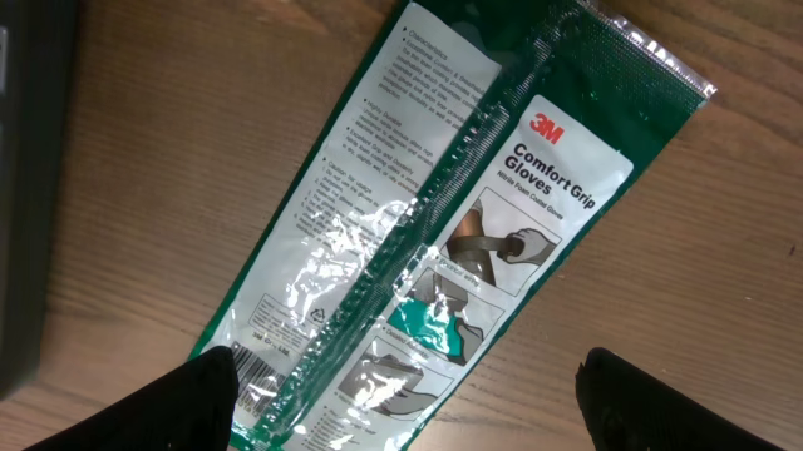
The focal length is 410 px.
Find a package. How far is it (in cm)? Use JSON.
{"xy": [517, 102], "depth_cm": 17.9}
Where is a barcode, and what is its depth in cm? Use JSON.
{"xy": [260, 381], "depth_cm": 22.4}
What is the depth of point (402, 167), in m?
0.188
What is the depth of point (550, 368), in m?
0.232
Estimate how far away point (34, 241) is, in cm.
20.5
